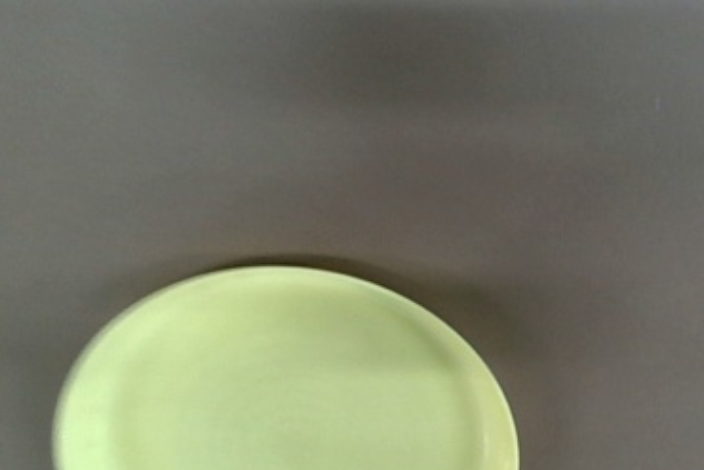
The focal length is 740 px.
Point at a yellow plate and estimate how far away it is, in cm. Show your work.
Pixel: (284, 429)
Edges: (56, 451), (516, 451)
Apparent size = 516 - 56 = 460 px
Actual size ~ 18.7 cm
Distance from the camera = focal length * actual size / apparent size = 740 * 18.7 / 460 = 30.1 cm
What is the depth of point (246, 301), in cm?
28.4
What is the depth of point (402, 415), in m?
0.310
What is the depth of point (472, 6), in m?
0.245
